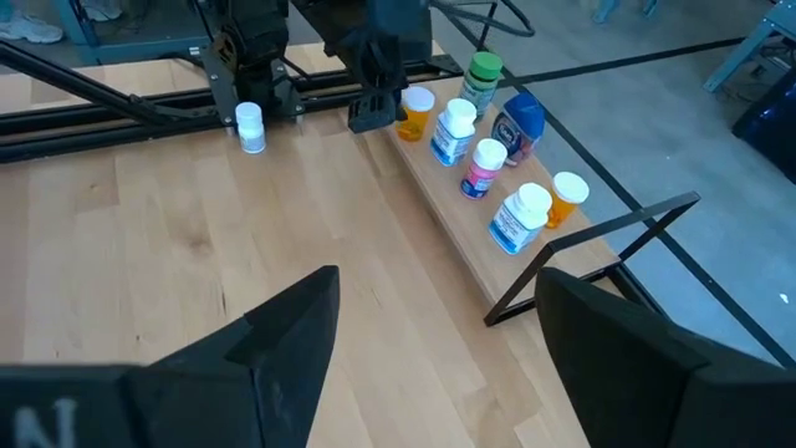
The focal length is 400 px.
Relative to the jaws, the side-to-side position of the white cap is 19.8 cm to the right.
Moving straight along its axis, the tool tip reaches the level of the white cap after 37.7 cm.
Relative to the jaws, the side-to-side position of the pink label is 9.6 cm to the right.
Counting only the direction the gripper points, the pink label is ahead of the jaw tips by 39.9 cm.
